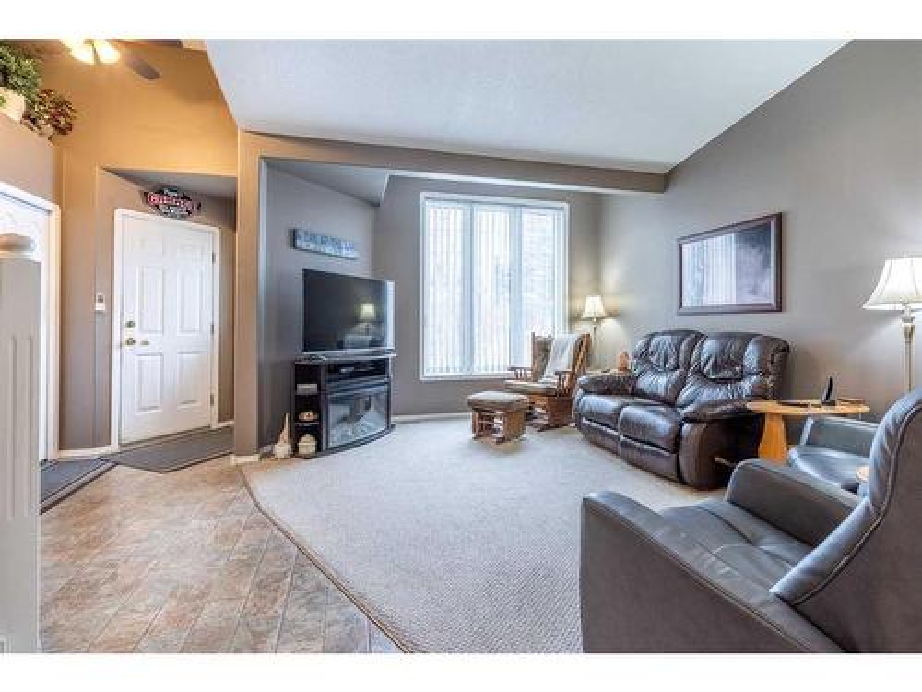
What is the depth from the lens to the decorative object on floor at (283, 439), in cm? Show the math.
Opposite edges: (285, 414), (284, 458)
Actual size parallel to the image plane ≈ 35.9 cm
Apparent size = √((285 - 284)² + (458 - 414)²) = 44 px
Focal length ≈ 430 px
Distance from the camera = focal length × actual size / apparent size = 430 × 35.9 / 44 = 350.8 cm
